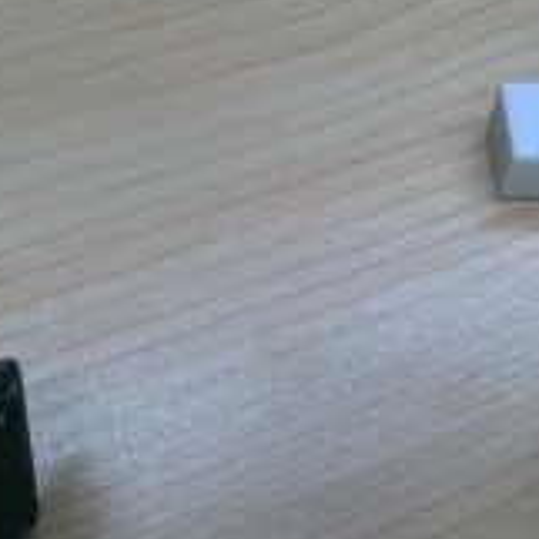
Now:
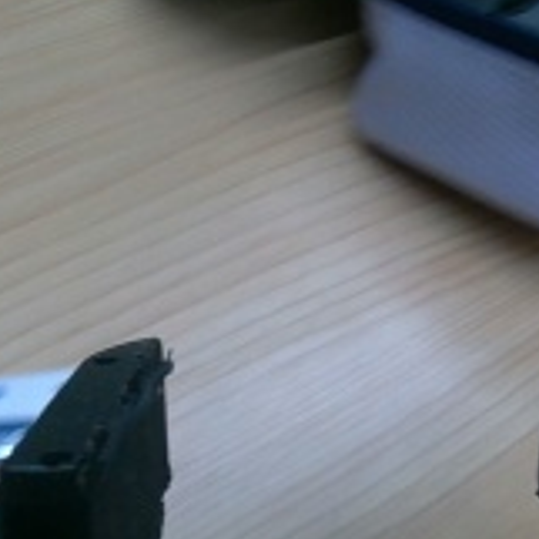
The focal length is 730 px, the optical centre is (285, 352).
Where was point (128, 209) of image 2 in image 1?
out of view
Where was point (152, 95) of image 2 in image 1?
out of view
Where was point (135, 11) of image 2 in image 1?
out of view
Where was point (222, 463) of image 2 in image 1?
out of view
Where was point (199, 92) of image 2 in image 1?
out of view
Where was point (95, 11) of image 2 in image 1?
out of view
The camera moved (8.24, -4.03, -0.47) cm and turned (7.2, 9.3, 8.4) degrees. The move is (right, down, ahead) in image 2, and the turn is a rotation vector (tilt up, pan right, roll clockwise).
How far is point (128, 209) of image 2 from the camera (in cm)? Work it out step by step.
In image 1: out of view, so can't triangulate
Depth ≈ 18.1 cm
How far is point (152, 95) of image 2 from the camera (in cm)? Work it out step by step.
In image 1: out of view, so can't triangulate
Depth ≈ 20.7 cm
